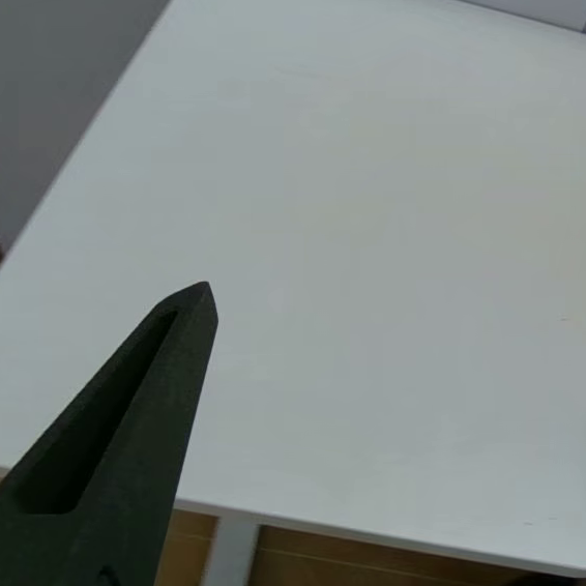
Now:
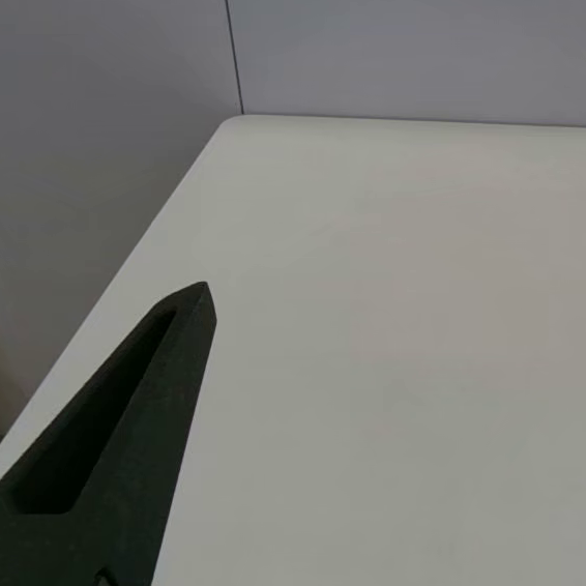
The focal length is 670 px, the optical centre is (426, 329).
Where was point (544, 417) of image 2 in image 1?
[465, 316]
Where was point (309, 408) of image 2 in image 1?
[270, 277]
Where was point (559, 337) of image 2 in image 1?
[492, 245]
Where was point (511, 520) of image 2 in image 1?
[423, 397]
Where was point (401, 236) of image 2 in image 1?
[370, 118]
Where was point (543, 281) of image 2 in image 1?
[489, 188]
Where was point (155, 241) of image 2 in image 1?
[135, 82]
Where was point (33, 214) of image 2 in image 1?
out of view
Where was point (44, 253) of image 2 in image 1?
out of view
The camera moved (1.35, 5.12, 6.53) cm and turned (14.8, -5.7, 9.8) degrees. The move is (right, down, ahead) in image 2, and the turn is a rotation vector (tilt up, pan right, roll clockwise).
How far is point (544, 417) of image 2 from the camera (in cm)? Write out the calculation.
Same point in image 1: (465, 316)
Lens distortion: small
With the camera's turn undone = (465, 316) rotated by (-14.8, 5.7, -9.8) degrees = (547, 480)
Shift in y = 480 - 417 = 63 px
Pixels from centre = 480 - 329 = 151 px
Depth = (focal length * move down - pixels from centre * move ahead) / shift = (670 * 5.12 - 151 * 6.53) / 63 = (3430.4 - 986.03) / 63 = 2444.37 / 63 = 38.8 cm
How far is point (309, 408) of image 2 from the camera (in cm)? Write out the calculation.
Same point in image 1: (270, 277)
Lens distortion: small
With the camera's turn undone = (270, 277) rotated by (-14.8, 5.7, -9.8) degrees = (345, 472)
Shift in y = 472 - 408 = 64 px
Pixels from centre = 472 - 329 = 143 px
Depth = (focal length * move down - pixels from centre * move ahead) / shift = (670 * 5.12 - 143 * 6.53) / 64 = (3430.4 - 933.79) / 64 = 2496.61 / 64 = 39.0 cm
